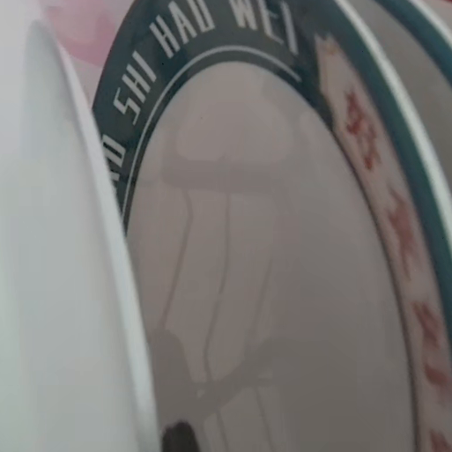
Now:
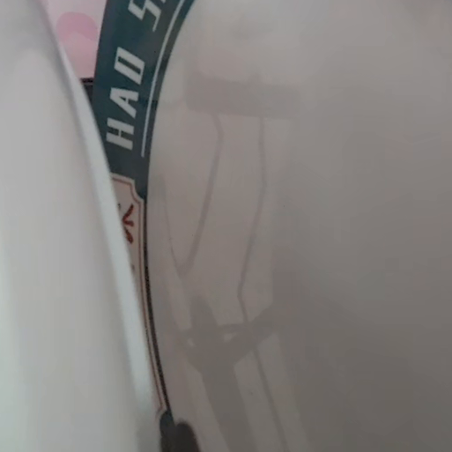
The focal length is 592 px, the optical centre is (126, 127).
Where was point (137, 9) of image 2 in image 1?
[121, 105]
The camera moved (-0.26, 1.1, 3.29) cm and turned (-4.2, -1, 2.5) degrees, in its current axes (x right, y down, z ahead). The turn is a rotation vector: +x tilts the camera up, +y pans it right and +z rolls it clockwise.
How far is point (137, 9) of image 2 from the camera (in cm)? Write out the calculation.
Match in image 1: (121, 105)
Lens distortion: small, but non-square pixels can throw off triangulation
Depth ~ 18.6 cm
